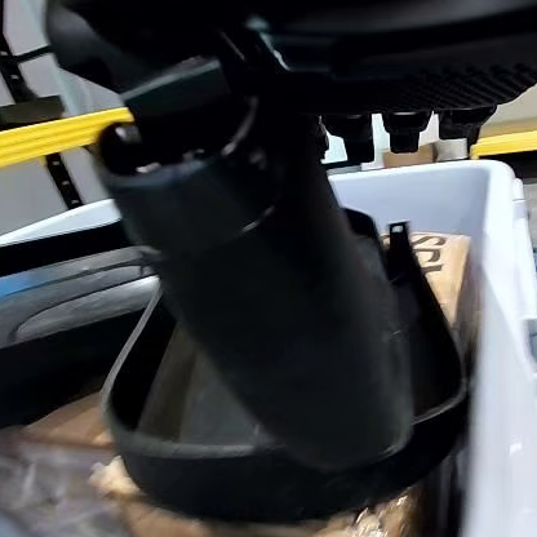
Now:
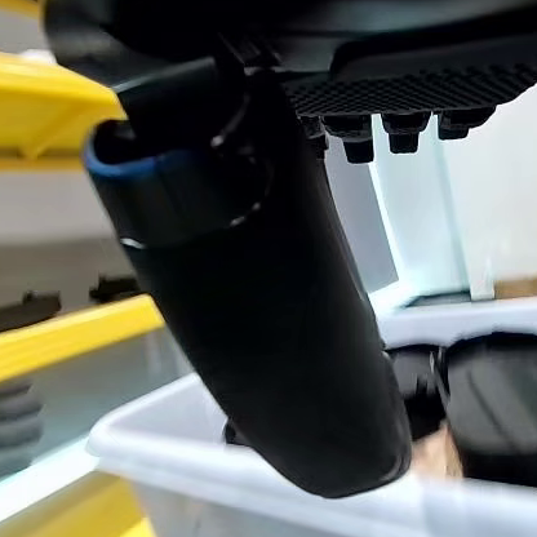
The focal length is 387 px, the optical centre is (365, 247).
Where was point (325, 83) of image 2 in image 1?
on the gripper
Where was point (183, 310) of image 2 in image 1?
on the gripper
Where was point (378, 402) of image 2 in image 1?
on the gripper
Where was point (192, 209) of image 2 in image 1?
on the gripper
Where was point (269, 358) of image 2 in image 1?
on the gripper
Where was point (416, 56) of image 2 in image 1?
on the gripper
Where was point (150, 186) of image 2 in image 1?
on the gripper
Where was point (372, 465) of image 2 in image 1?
on the gripper
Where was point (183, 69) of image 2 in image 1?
on the gripper
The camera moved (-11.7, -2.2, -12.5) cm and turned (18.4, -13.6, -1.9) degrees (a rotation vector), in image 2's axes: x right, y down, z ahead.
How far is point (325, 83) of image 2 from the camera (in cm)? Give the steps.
Same point in image 1: it moves with the camera, so can't triangulate
Depth ≈ 6.2 cm
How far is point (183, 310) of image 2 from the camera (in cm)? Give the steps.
Same point in image 1: it moves with the camera, so can't triangulate
Depth ≈ 5.5 cm
